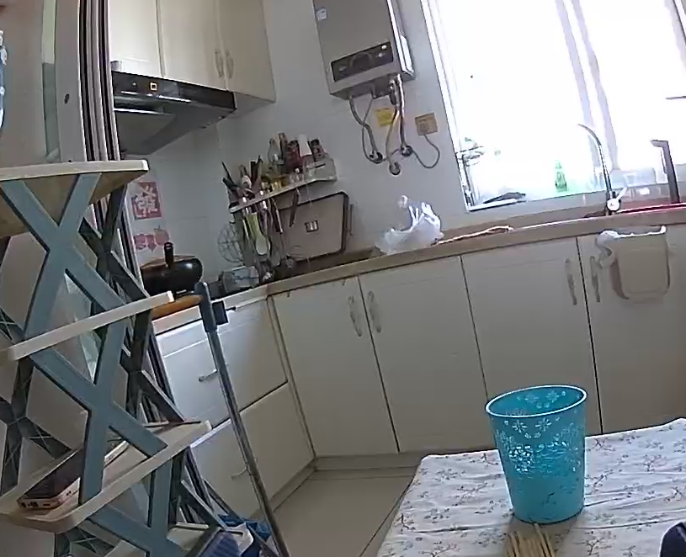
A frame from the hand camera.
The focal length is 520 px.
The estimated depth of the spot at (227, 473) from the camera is 1.6 meters.
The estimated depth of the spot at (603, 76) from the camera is 1.9 meters.
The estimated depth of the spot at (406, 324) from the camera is 1.8 meters.
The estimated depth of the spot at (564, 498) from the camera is 0.6 meters.
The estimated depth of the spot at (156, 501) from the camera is 0.5 meters.
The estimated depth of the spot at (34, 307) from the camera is 0.4 meters.
